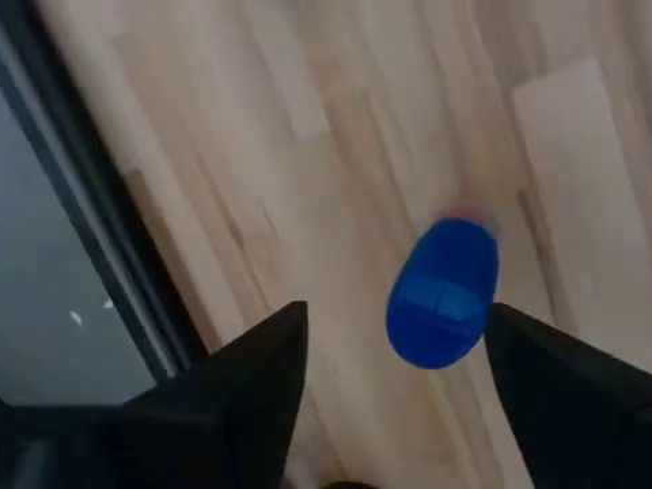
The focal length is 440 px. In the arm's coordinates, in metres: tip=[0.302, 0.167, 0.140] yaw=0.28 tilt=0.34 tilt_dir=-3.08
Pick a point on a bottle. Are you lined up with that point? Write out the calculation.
Bottle: pixel (442, 292)
Going straight down, the gripper lands at: (450, 251)
Gap right in the picture ≈ -0.001 m
Gap up in the picture ≈ -0.014 m
Picture right, in the arm's axes = (cos(yaw), sin(yaw)) = (cos(0.28), sin(0.28)) = (0.961, 0.276)
Picture up, in the arm's axes = (-sin(yaw), cos(yaw)) = (-0.276, 0.961)
Move = gap right × picture right + gap up × picture up = -0.001 × (0.961, 0.276) + (-0.014) × (-0.276, 0.961) = (0.003, -0.014) m
Goal = tip + move = (0.302, 0.167) + (0.003, -0.014) = (0.305, 0.153) m
Length of the move = √(0.003² + (-0.014)²) = 0.014 m
Lined up (within 0.02 m)? 0.014 < 0.02, so yes
